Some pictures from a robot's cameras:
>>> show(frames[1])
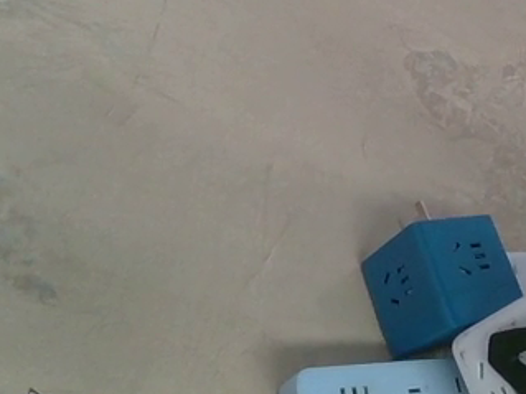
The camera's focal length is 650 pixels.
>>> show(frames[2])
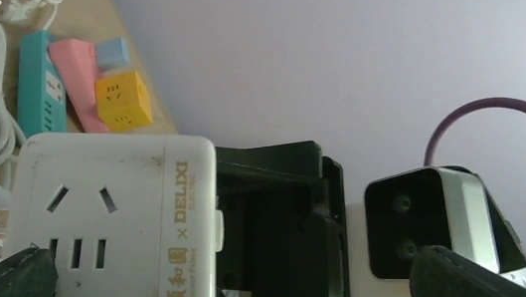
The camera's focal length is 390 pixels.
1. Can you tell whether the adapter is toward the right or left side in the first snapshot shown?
right
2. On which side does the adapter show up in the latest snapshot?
left
